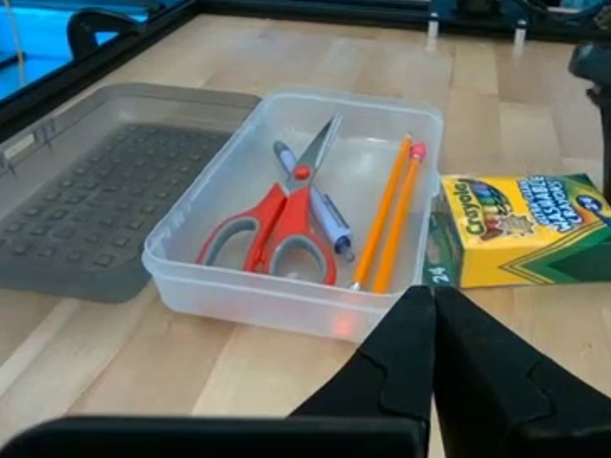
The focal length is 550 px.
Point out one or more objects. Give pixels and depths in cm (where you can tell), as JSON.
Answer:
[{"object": "red-handled scissors", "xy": [280, 214], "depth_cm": 33.3}, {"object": "clear case", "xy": [278, 275]}]

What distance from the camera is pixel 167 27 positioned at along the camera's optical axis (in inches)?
27.34

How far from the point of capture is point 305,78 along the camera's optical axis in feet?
1.835

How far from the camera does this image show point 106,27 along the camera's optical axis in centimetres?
62.9

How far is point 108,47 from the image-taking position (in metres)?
0.611

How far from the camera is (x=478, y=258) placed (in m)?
0.283

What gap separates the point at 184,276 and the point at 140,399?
5.6 cm

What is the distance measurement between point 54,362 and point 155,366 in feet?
0.153

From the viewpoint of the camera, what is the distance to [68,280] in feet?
0.980

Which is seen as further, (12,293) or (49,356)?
(12,293)

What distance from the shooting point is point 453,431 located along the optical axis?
82mm

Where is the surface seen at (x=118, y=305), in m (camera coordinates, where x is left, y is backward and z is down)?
(0.094, -0.297, 0.039)

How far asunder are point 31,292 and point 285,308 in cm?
14.3

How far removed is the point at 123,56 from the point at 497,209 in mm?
465

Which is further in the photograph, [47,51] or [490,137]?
[47,51]

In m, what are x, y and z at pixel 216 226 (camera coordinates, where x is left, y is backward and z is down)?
(0.054, -0.349, -0.002)

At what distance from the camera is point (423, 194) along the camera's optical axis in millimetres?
353

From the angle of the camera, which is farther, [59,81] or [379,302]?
[59,81]
